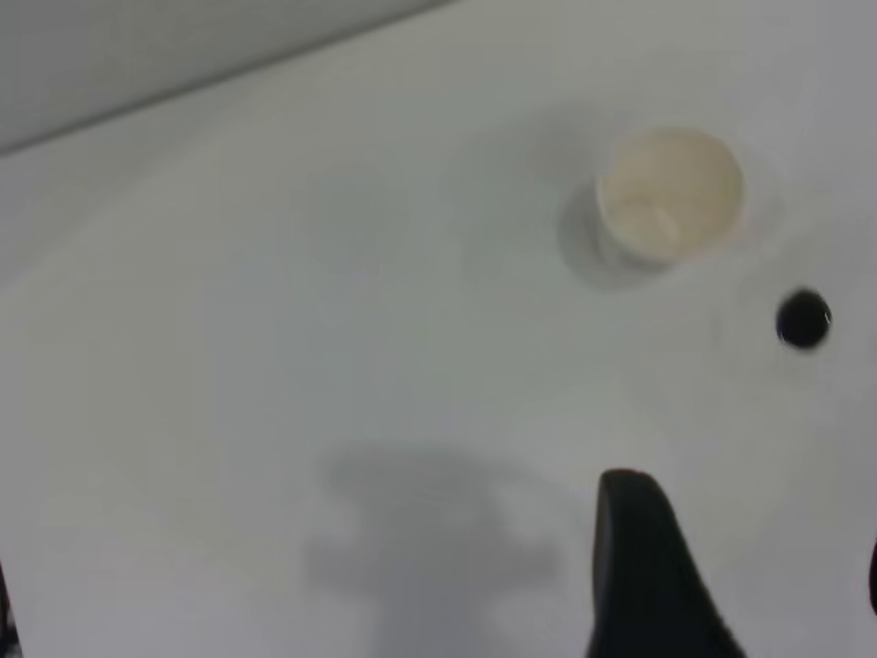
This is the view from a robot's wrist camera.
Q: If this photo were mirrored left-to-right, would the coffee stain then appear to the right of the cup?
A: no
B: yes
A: A: no
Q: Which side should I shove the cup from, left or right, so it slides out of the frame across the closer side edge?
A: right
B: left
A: B: left
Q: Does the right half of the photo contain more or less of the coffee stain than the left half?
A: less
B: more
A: B: more
